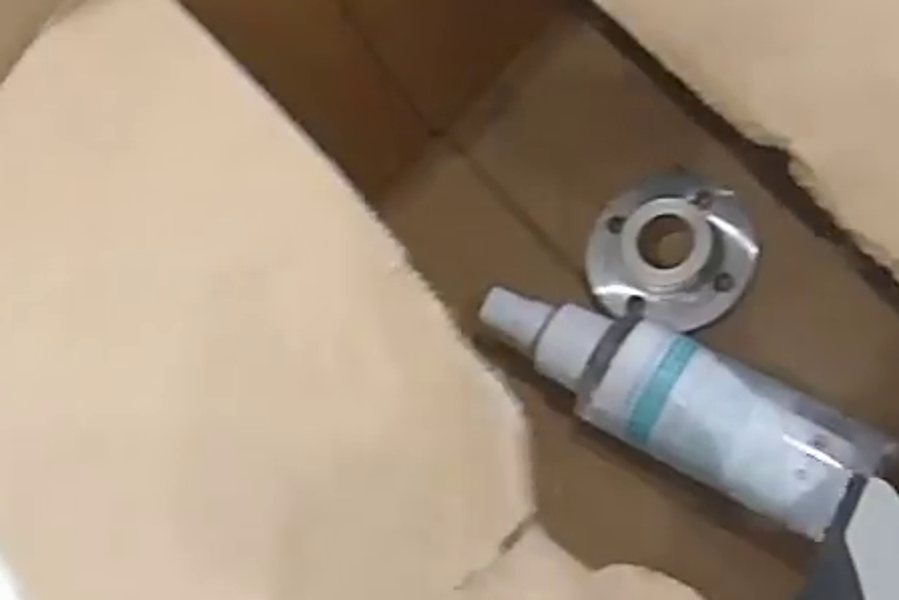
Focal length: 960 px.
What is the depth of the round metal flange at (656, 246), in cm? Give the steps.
True span ≈ 5.5 cm
Opposite edges: (591, 230), (755, 272)
Span in the image = sqrt((755 - 591)^2 + (272 - 230)^2) = 169 px
Depth = focal length * true span / span in the image = 960 * 5.5 / 169 = 31.2 cm
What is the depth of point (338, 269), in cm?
19.7
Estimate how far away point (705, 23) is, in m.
0.227
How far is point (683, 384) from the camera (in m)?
0.293
